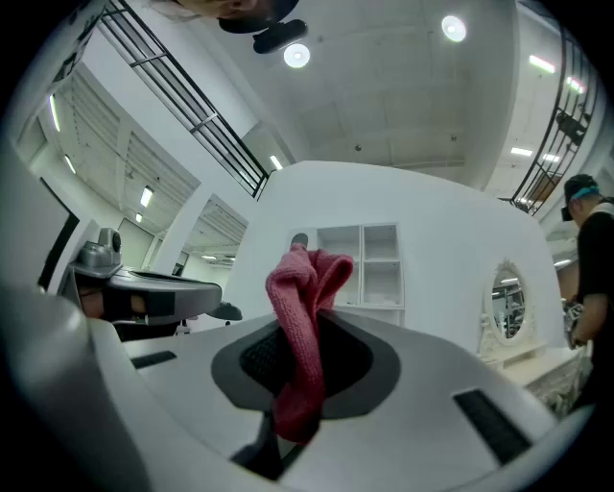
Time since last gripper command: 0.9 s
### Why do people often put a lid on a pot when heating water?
A lid keeps the heat in, so the water boils sooner and uses less energy.

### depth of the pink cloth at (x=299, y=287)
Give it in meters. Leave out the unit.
0.09

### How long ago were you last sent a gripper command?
The last gripper command was 0.9 seconds ago.

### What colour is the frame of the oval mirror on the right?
White or cream

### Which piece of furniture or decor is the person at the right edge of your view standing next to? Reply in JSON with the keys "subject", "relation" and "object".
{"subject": "person", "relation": "next to", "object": "ornate table with an oval mirror"}

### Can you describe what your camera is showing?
A pinkish-red knitted cloth is in front of the camera by the gripper, in a bright white room with shelves, an oval mirror, railings up high and a person in dark clothes on the right.

